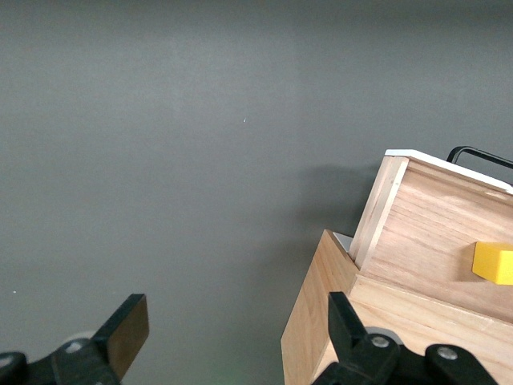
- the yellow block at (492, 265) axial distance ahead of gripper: 27.6 cm
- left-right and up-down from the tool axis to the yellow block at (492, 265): right 34.7 cm and down 6.2 cm
